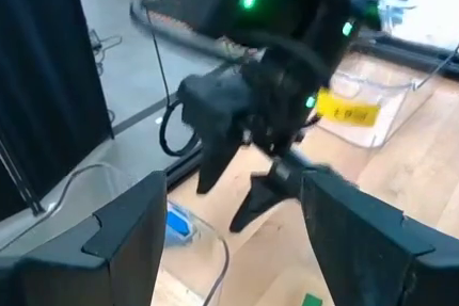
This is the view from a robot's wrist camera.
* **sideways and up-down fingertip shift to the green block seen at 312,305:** right: 9 cm, then down: 20 cm
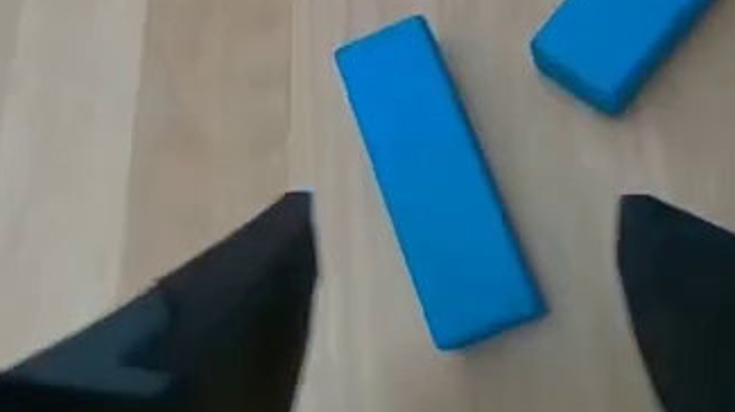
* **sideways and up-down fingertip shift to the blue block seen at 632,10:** right: 4 cm, then up: 2 cm
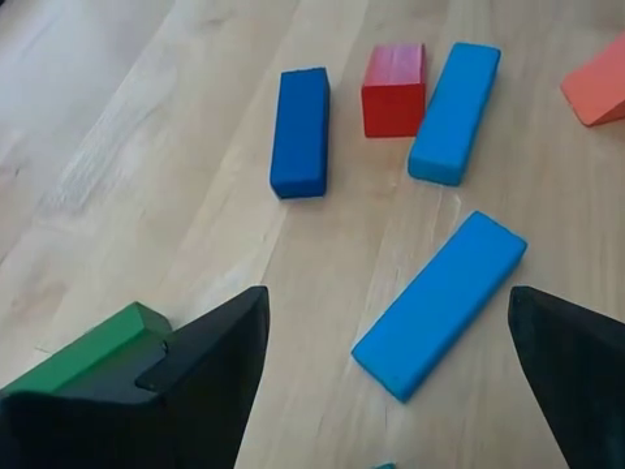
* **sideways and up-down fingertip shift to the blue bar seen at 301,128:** left: 3 cm, then up: 4 cm
